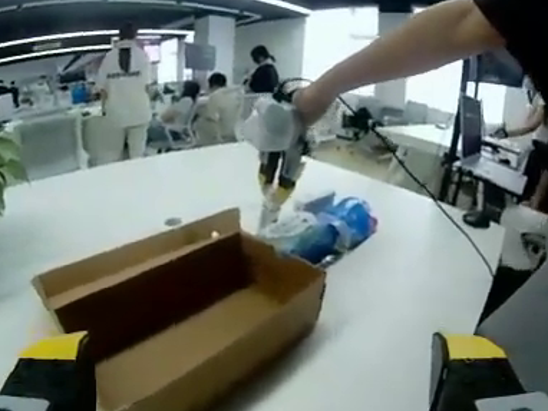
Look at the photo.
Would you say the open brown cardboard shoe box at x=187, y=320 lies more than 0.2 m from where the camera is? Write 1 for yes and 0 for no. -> 1
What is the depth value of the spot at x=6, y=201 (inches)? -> Roughly 26.1 in.
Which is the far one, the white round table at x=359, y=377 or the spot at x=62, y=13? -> The spot at x=62, y=13 is farther.
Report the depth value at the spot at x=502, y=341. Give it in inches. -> About 11.2 in.
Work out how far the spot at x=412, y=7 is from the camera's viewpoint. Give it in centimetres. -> Roughly 418.3 cm.
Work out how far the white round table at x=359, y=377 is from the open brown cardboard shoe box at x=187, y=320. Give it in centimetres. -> About 23.6 cm apart.
